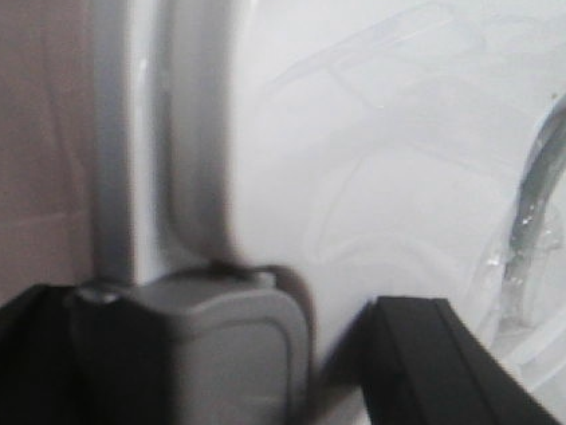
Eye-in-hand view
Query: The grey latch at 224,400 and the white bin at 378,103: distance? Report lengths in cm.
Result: approx. 5.1 cm
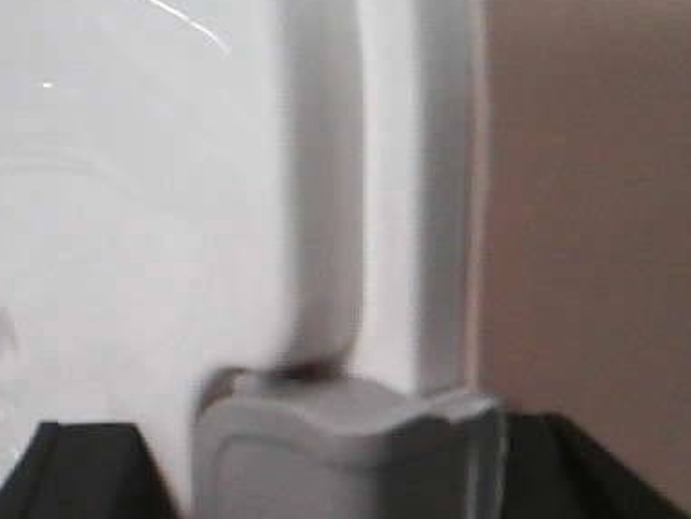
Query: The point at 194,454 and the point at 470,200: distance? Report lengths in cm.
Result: approx. 4.1 cm
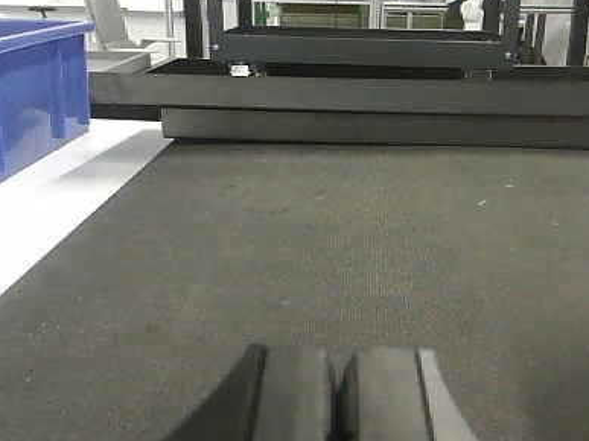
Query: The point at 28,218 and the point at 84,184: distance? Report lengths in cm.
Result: approx. 9.7 cm
